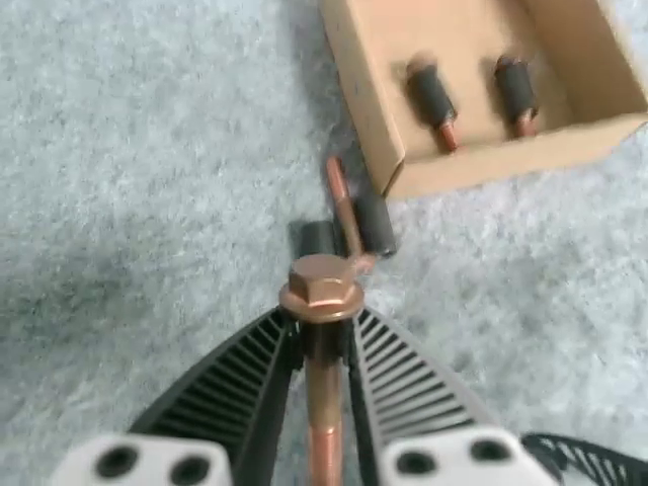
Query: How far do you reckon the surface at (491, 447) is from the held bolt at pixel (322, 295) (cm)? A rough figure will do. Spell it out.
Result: five centimetres
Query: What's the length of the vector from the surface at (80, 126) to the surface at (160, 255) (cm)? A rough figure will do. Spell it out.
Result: nine centimetres
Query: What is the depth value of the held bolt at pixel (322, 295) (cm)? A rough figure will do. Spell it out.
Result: eleven centimetres
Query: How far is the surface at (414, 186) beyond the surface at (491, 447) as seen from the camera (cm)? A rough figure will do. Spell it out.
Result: eighteen centimetres
